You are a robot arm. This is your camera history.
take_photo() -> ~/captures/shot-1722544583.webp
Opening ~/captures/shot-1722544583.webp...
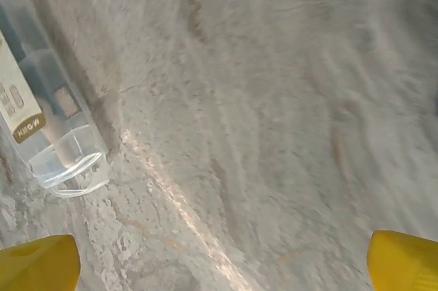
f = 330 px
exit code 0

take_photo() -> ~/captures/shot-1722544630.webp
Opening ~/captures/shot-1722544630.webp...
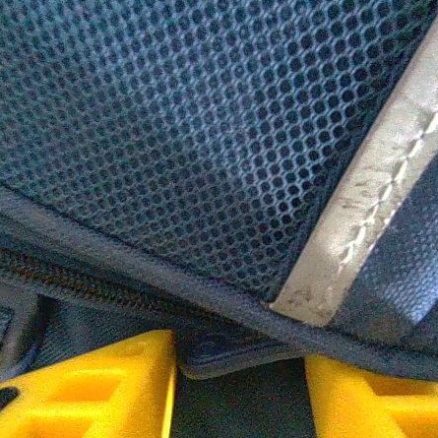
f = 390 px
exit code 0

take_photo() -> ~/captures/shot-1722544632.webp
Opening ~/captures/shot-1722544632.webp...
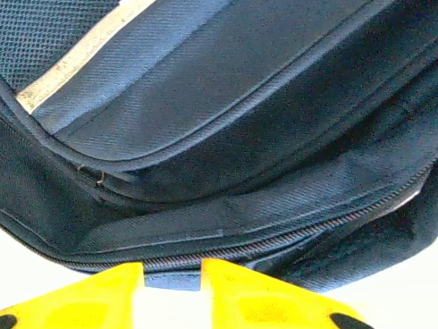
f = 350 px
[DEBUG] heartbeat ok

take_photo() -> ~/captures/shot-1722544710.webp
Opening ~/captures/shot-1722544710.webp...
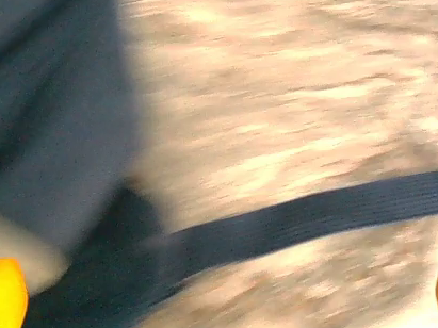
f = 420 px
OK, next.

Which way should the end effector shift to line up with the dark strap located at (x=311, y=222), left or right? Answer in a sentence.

For alignment with the dark strap located at (x=311, y=222), the direction of travel is right.

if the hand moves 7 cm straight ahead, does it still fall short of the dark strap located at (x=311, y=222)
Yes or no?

yes

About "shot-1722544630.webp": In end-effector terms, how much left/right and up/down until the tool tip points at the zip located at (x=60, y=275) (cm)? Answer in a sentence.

Centering the claw on the zip located at (x=60, y=275) means moving it 4 cm left and 2 cm up.

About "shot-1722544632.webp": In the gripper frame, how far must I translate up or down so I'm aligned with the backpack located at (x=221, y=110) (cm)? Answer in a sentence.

Aligning the fingers with the backpack located at (x=221, y=110), as seen in the wrist camera, takes a vertical move of 3 cm up.

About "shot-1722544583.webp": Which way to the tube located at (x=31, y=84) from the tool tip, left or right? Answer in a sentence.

The tube located at (x=31, y=84) lies to the gripper's left.

